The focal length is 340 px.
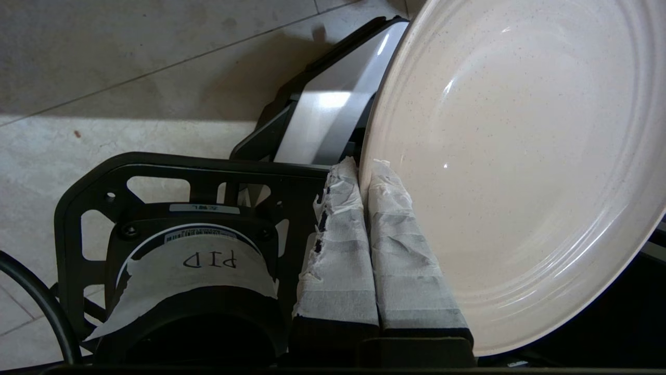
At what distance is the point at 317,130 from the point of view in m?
0.454

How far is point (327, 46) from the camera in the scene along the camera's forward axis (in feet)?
2.165

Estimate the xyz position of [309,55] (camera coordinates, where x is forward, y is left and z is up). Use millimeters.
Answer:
(656, 47, 266)

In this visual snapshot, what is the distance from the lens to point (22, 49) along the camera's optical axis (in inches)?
19.91

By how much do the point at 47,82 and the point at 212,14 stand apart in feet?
0.919

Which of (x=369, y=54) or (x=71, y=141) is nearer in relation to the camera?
(x=369, y=54)

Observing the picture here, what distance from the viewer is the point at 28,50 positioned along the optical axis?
1.667 ft

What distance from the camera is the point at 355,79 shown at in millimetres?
441

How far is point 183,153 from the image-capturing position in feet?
2.098

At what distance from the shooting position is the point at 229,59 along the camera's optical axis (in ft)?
1.997

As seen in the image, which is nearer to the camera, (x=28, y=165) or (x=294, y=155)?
(x=294, y=155)

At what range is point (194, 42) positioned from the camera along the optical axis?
1.906 ft

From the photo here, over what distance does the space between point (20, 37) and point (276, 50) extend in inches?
15.09

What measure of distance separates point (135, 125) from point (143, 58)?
11.7 centimetres

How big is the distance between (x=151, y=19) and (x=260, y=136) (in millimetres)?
302

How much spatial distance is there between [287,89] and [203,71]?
226 mm

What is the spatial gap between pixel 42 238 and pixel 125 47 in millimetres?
373

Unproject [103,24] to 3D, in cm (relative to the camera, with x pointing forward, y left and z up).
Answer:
(52.8, 36.2, 26.4)

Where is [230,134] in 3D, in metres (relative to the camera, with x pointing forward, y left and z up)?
(0.657, 0.200, 0.113)

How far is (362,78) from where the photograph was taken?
442 mm

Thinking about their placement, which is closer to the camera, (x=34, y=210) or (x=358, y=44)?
(x=358, y=44)
